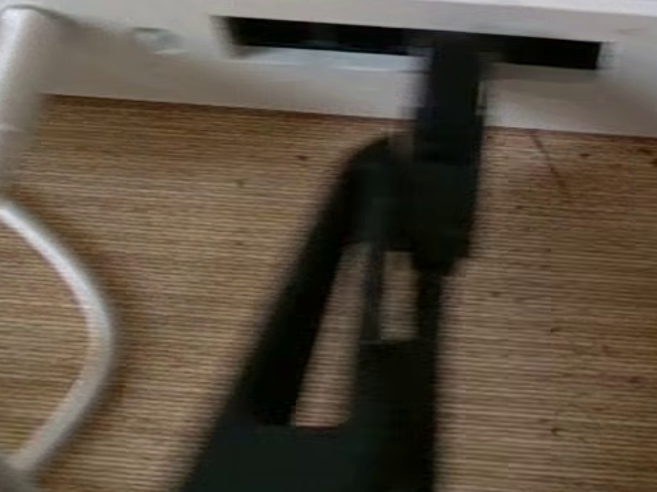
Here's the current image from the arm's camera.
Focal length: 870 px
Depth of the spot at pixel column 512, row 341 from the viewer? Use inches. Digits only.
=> 5.2
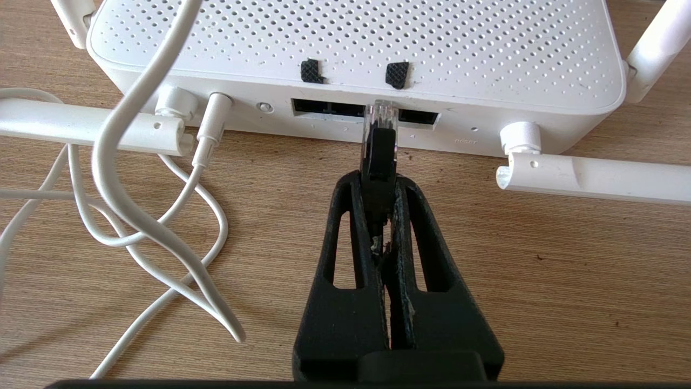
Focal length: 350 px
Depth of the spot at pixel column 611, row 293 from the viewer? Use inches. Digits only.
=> 5.3
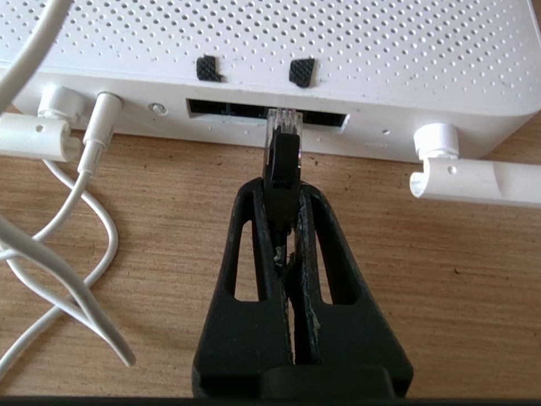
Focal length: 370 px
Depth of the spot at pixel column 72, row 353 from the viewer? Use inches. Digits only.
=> 4.7
